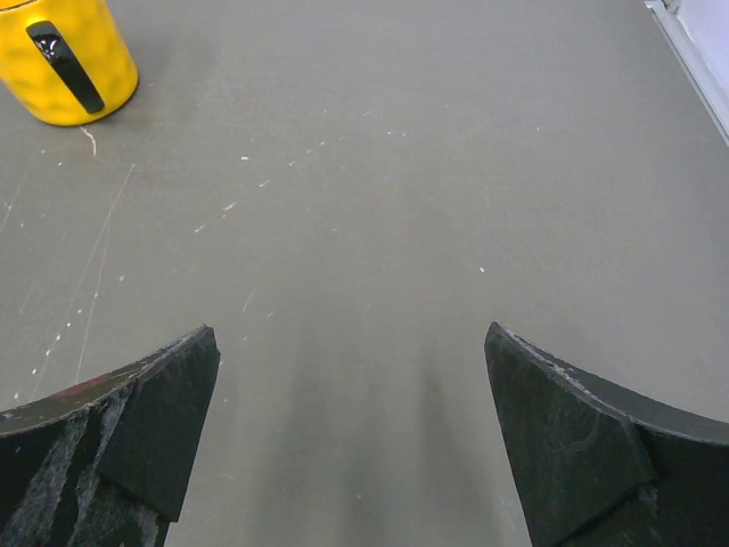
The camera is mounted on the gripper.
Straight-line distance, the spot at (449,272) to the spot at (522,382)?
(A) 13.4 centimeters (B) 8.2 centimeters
A
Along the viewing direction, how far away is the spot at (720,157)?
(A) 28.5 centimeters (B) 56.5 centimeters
A
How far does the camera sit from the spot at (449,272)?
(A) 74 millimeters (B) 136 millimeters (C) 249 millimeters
C
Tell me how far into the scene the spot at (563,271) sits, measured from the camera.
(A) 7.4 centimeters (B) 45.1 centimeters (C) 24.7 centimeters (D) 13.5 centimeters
C
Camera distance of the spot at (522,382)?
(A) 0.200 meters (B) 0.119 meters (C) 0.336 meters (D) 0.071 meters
B
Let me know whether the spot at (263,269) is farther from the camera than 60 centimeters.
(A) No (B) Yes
A
